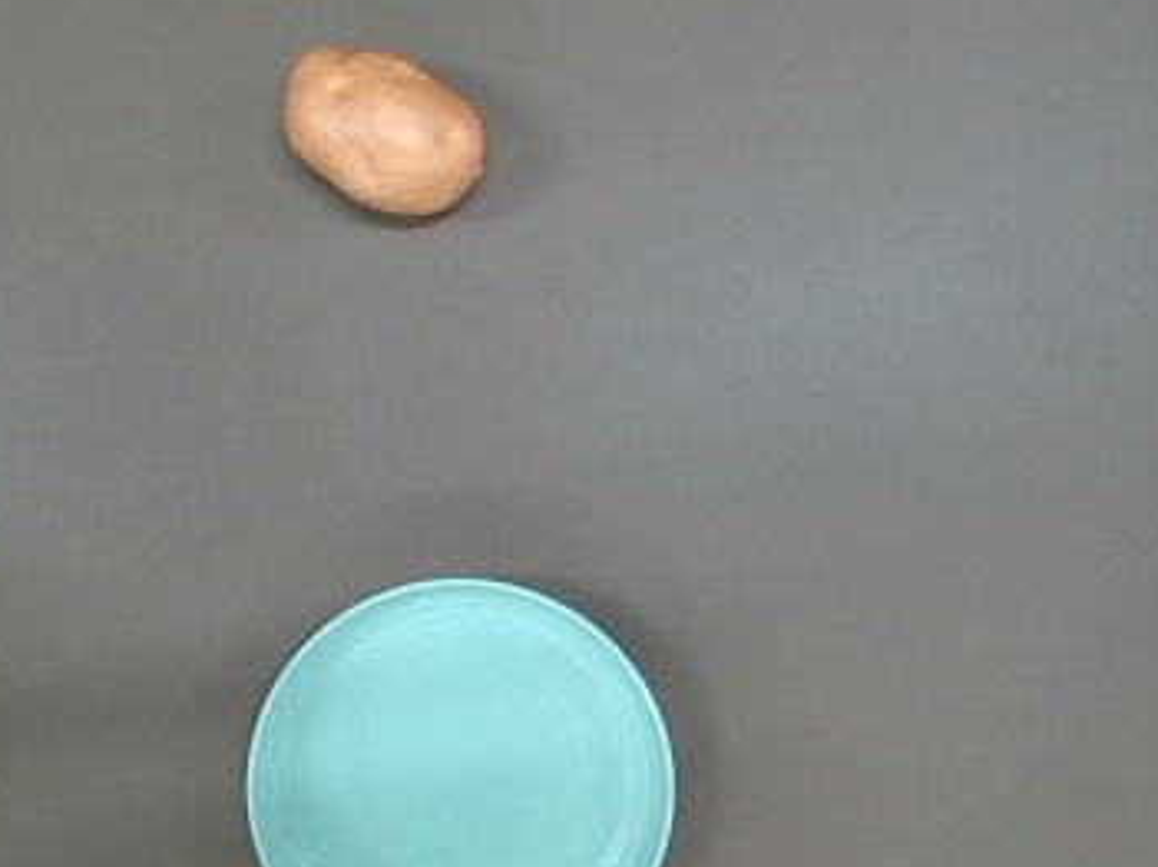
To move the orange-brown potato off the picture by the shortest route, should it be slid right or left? left
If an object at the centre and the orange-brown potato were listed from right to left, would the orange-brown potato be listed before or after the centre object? after
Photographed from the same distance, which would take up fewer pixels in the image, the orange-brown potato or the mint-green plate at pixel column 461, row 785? the orange-brown potato
